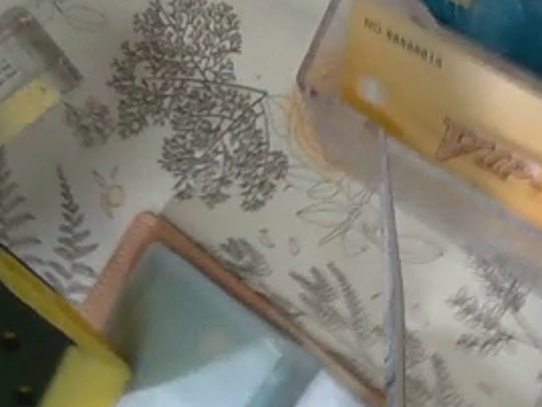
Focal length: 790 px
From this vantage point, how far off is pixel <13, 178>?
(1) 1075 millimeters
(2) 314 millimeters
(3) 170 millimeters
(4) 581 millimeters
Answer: (2) 314 millimeters
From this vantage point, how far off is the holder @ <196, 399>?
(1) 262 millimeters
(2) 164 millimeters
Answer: (1) 262 millimeters
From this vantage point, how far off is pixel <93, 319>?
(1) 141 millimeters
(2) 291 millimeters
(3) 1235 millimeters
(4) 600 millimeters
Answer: (2) 291 millimeters
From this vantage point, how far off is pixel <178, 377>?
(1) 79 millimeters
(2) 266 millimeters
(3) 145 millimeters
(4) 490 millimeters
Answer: (2) 266 millimeters
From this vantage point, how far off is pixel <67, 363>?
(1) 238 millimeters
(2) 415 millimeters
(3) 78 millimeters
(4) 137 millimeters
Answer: (1) 238 millimeters
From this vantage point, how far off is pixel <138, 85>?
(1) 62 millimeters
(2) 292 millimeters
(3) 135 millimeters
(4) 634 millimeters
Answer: (2) 292 millimeters
